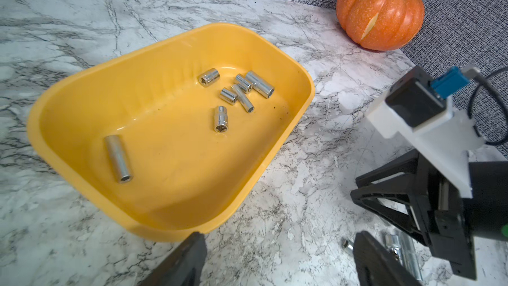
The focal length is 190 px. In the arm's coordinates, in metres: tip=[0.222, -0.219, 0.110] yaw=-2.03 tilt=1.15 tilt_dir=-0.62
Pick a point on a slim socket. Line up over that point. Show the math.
Slim socket: pixel (117, 154)
Going straight down, the gripper lands at: (239, 259)
Gap right in the image ≈ -0.121 m
Gap up in the image ≈ 0.071 m
Image right, in the arm's axes = (cos(yaw), sin(yaw)) = (cos(-2.03), sin(-2.03)) = (-0.443, -0.896)
Image up, in the arm's axes = (-sin(yaw), cos(yaw)) = (0.896, -0.443)
Move = gap right * image right + gap up * image up = -0.121 * (-0.443, -0.896) + 0.071 * (0.896, -0.443) = (0.117, 0.077) m
Goal = tip + move = (0.222, -0.219) + (0.117, 0.077) = (0.339, -0.142) m
Distance to move = sqrt(0.117^2 + 0.077^2) = 0.140 m
Lined up before the move (within 0.02 m)? 0.140 >= 0.02, so no
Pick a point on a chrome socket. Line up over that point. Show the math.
Chrome socket: pixel (262, 86)
Going straight down, the gripper lands at: (239, 259)
Gap right in the image ≈ 0.007 m
Gap up in the image ≈ 0.195 m
Image right, in the arm's axes = (cos(yaw), sin(yaw)) = (cos(-2.03), sin(-2.03)) = (-0.443, -0.896)
Image up, in the arm's axes = (-sin(yaw), cos(yaw)) = (0.896, -0.443)
Move = gap right * image right + gap up * image up = 0.007 * (-0.443, -0.896) + 0.195 * (0.896, -0.443) = (0.172, -0.093) m
Goal = tip + move = (0.222, -0.219) + (0.172, -0.093) = (0.394, -0.312) m
Distance to move = sqrt(0.172^2 + (-0.093)^2) = 0.196 m
Lined up before the move (within 0.02 m)? 0.196 >= 0.02, so no
